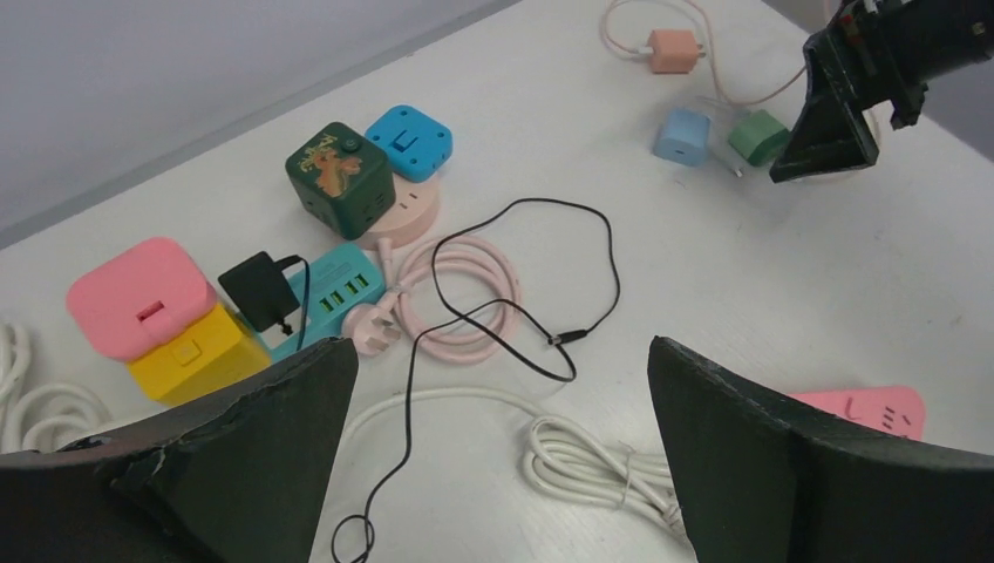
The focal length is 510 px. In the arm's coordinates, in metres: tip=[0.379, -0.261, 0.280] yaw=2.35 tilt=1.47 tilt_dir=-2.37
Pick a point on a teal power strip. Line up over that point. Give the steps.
Teal power strip: pixel (340, 293)
Spot straight below the gripper: (479, 508)
Offset right in the picture ≈ -0.107 m
Offset up in the picture ≈ 0.135 m
Picture right, in the arm's axes = (cos(yaw), sin(yaw)) = (cos(2.35), sin(2.35)) = (-0.703, 0.711)
Picture up, in the arm's axes = (-sin(yaw), cos(yaw)) = (-0.711, -0.703)
Move = offset right × picture right + offset up × picture up = -0.107 × (-0.703, 0.711) + 0.135 × (-0.711, -0.703) = (-0.021, -0.171) m
Goal = tip + move = (0.379, -0.261) + (-0.021, -0.171) = (0.358, -0.432) m
Distance to move = √((-0.021)² + (-0.171)²) = 0.172 m
Lined up before the move (within 0.02 m)? 0.172 ≥ 0.02, so no
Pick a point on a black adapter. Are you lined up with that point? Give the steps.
Black adapter: pixel (260, 291)
Spot straight below the gripper: (479, 508)
Offset right in the picture ≈ -0.146 m
Offset up in the picture ≈ 0.111 m
Picture right, in the arm's axes = (cos(yaw), sin(yaw)) = (cos(2.35), sin(2.35)) = (-0.703, 0.711)
Picture up, in the arm's axes = (-sin(yaw), cos(yaw)) = (-0.711, -0.703)
Move = offset right × picture right + offset up × picture up = -0.146 × (-0.703, 0.711) + 0.111 × (-0.711, -0.703) = (0.024, -0.182) m
Goal = tip + move = (0.379, -0.261) + (0.024, -0.182) = (0.403, -0.443) m
Distance to move = √(0.024² + (-0.182)²) = 0.184 m
Lined up (within 0.02 m)? 0.184 ≥ 0.02, so no
